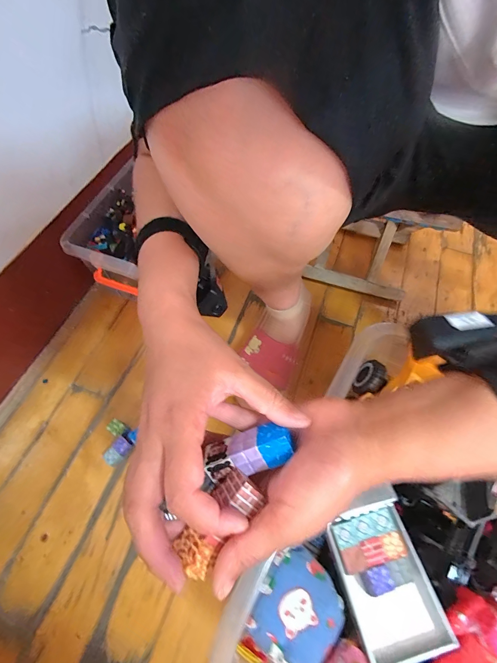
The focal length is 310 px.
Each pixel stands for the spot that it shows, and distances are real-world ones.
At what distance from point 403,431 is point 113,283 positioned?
0.533 meters

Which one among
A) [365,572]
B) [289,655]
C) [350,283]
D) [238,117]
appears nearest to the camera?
[238,117]

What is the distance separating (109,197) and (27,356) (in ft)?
1.065

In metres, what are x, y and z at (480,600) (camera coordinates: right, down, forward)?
(0.205, 0.238, 0.271)

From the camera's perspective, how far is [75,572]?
428 mm

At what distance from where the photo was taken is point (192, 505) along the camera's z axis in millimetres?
162

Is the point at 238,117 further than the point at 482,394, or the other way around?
the point at 482,394

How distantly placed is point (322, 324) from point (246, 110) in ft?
1.712

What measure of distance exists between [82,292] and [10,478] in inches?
13.44

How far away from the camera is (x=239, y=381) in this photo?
0.207 m

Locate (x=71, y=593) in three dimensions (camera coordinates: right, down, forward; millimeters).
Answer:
(-242, 358, 419)

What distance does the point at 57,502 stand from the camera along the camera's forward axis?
0.469 m

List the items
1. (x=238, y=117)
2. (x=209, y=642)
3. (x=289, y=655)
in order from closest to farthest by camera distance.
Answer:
(x=238, y=117), (x=289, y=655), (x=209, y=642)

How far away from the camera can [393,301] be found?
63.9 cm

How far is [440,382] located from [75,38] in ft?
2.216

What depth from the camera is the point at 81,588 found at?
1.381 ft

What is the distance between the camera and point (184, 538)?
0.619 ft

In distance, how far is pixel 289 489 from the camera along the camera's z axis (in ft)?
0.583

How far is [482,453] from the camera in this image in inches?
6.60

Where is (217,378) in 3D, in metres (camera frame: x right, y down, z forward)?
(-0.021, 0.031, 0.207)

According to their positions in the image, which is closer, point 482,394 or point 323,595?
point 482,394

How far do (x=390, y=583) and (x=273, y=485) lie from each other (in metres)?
0.200

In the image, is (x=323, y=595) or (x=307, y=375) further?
(x=307, y=375)
